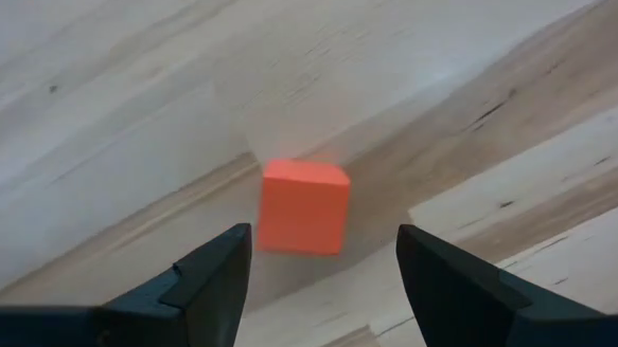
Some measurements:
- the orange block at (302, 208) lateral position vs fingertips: Left: 0.9 cm.
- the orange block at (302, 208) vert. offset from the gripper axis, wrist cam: Up: 0.7 cm.
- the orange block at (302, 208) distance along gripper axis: 1.0 cm.
